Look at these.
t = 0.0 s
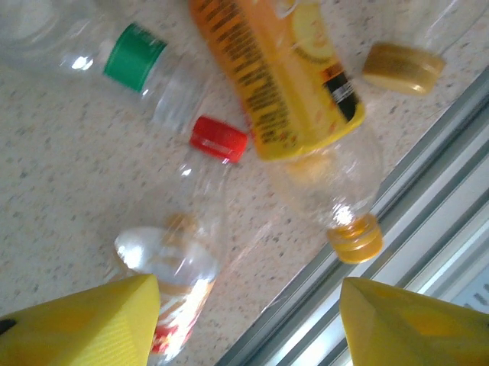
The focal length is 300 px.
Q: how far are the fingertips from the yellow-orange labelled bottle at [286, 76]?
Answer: 93 mm
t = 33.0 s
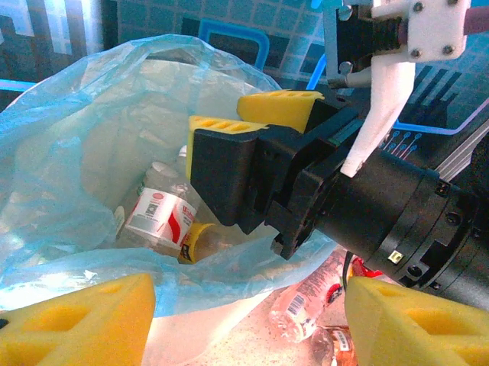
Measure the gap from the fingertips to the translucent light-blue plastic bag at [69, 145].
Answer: 220 mm
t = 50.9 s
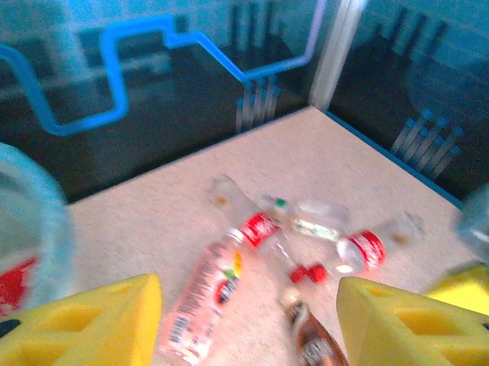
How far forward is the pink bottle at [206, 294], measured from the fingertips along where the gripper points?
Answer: 227 mm
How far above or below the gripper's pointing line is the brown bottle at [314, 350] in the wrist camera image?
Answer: 292 mm down
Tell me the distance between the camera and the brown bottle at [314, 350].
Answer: 380 mm
